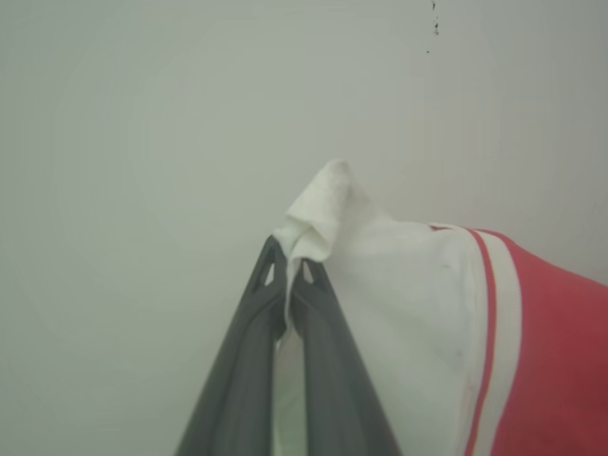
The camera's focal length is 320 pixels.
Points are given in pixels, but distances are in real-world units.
distance the spot at pixel (x=272, y=108) and the spot at pixel (x=59, y=34)
Answer in a sentence. That's roughly 238 millimetres.
how far is it the spot at pixel (x=65, y=123) to the spot at pixel (x=144, y=31)
Tell me briefly. Roughly 133 millimetres in a straight line.
What is the direct line distance between the spot at pixel (x=273, y=73) and the spot at pixel (x=45, y=93)? Answer in a sentence. It comes to 251 millimetres.
the depth at the spot at pixel (x=144, y=31)? Tell me briefly. Maybe 340 millimetres.
